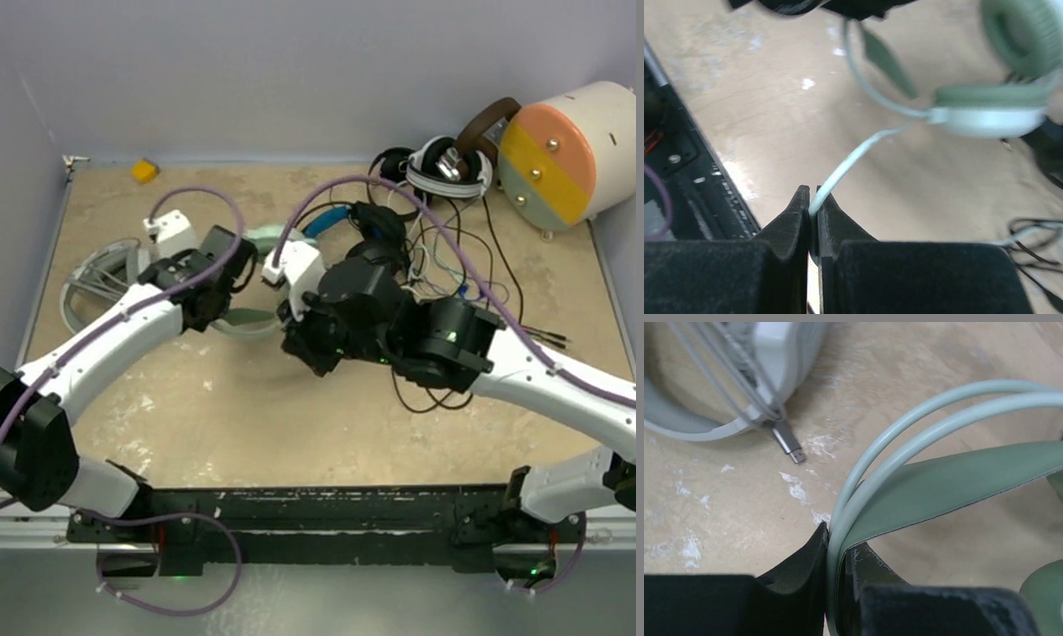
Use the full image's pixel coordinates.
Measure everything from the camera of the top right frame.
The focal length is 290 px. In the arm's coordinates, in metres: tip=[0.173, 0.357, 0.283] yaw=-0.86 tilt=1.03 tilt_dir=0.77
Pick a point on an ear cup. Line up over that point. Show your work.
Ear cup: at (1029, 36)
Going straight down, the gripper lands at: (832, 195)
Error right in the picture ≈ 0.183 m
Error up in the picture ≈ 0.139 m
Picture right, in the arm's axes = (cos(yaw), sin(yaw)) = (cos(-0.86), sin(-0.86)) = (0.652, -0.758)
Picture up, in the arm's axes = (-sin(yaw), cos(yaw)) = (0.758, 0.652)
Move = error right × picture right + error up × picture up = 0.183 × (0.652, -0.758) + 0.139 × (0.758, 0.652) = (0.225, -0.048) m
Goal = tip + move = (0.173, 0.357) + (0.225, -0.048) = (0.398, 0.309) m
Length of the move = √(0.225² + (-0.048)²) = 0.230 m
Already lined up (within 0.02 m)? 0.230 ≥ 0.02, so no
